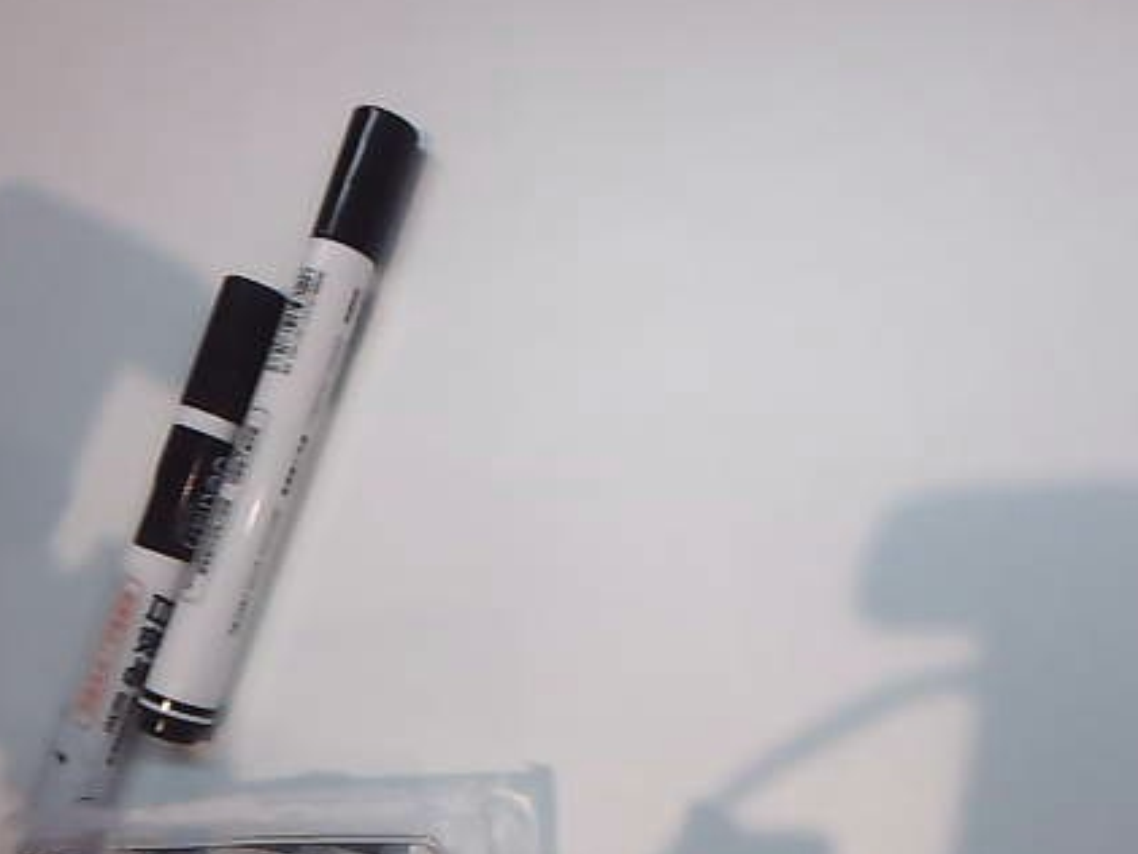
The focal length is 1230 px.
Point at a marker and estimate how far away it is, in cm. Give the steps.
Location: (239, 552)
Endpoints: (170, 738), (396, 118)
Size in the image = sqrt((396 - 170)^2 + (738 - 118)^2) = 660 px
Physical size: about 14.3 cm
Distance from the camera = focal length * physical size / size in the image = 1230 * 14.3 / 660 = 26.6 cm
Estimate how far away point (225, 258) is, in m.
0.29
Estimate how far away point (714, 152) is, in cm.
26.0
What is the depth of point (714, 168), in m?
0.26
